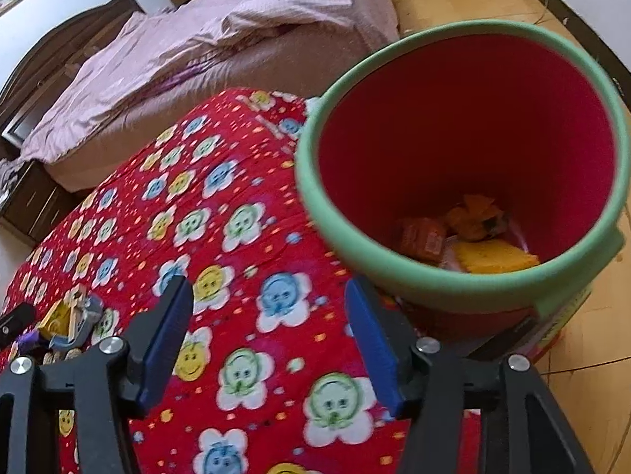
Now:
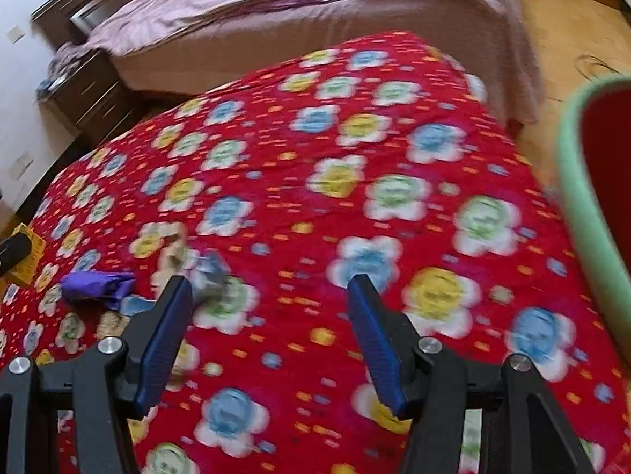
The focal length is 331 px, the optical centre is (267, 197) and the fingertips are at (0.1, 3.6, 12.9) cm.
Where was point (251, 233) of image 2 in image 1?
[116, 278]
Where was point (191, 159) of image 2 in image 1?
[88, 239]
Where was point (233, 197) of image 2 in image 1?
[109, 258]
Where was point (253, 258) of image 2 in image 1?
[117, 294]
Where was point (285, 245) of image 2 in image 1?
[132, 280]
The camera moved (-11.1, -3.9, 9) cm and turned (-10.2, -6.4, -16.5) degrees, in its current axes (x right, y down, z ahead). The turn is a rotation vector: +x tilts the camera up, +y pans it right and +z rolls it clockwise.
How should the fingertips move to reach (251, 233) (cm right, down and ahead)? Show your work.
Match in image 1: (116, 278)
Lens distortion: too large to triangulate
Depth ≈ 22.4 cm
Right of the camera = (x - centre x) * depth / focal length = (251 - 267) * 22.4 / 331 = -1.1 cm
Down from the camera = (y - centre y) * depth / focal length = (233 - 197) * 22.4 / 331 = 2.4 cm
Offset = (right, down, depth) - fingertips = (-1.1, 2.4, 22.4) - (0.1, 3.6, 12.9) = (-1.2, -1.2, 9.5) cm
Between the fingers? no
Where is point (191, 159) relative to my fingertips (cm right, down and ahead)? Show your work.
Match in image 1: (88, 239)
Lens distortion: too large to triangulate
Depth ≈ 31.3 cm
Right of the camera ≈ -7.3 cm
Down from the camera ≈ -3.7 cm
Offset = (right, down, depth) - fingertips = (-7.3, -3.7, 31.3) - (0.1, 3.6, 12.9) = (-7.4, -7.3, 18.4) cm
Between the fingers? no
